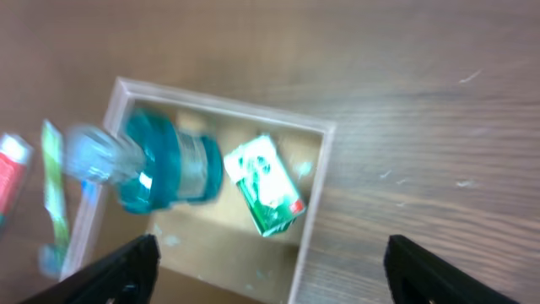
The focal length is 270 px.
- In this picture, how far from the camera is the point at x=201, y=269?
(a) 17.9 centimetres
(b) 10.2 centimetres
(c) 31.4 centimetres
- c
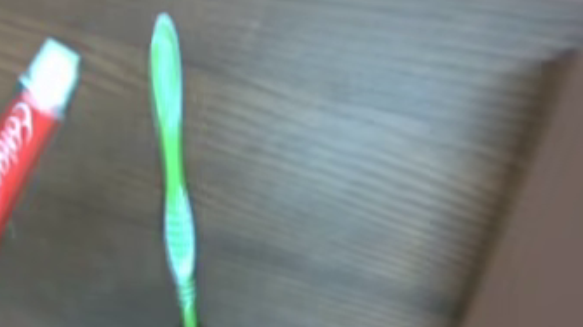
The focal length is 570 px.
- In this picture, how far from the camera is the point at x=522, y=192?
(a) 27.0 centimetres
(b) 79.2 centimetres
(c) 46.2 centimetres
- a
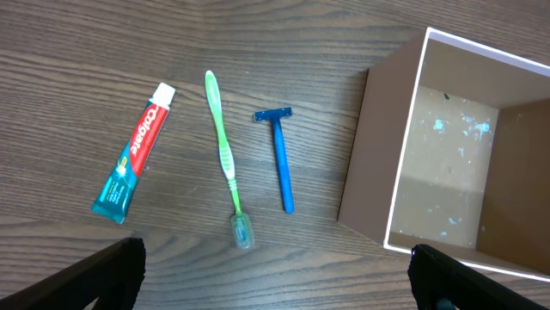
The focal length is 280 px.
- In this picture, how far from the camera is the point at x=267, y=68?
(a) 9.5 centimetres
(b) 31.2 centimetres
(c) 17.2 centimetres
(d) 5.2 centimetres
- b
